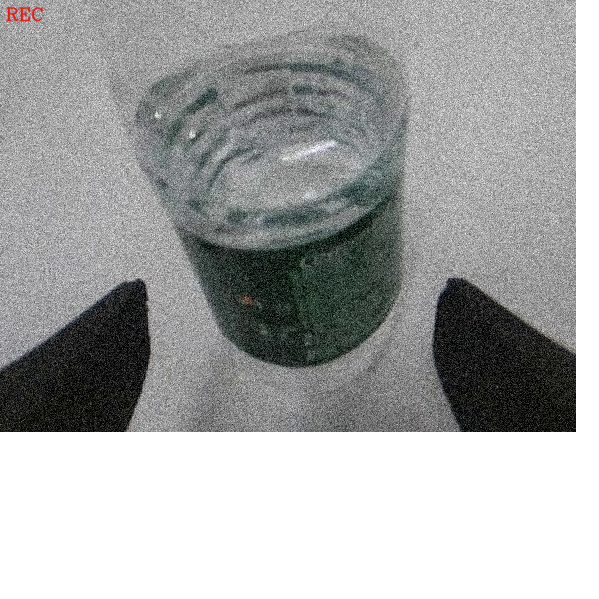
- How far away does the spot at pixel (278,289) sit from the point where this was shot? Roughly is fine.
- 105 mm
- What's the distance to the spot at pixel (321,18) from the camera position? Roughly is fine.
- 308 mm
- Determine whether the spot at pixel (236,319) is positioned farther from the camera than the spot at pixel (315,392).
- no
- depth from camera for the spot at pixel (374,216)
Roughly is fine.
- 101 mm
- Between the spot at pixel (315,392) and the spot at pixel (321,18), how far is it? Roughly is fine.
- 237 mm
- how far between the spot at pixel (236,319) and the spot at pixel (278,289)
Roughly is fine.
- 24 mm
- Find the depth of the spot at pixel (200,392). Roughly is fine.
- 164 mm
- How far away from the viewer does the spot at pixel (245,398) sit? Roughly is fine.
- 161 mm
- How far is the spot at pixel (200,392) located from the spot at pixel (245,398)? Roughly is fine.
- 16 mm
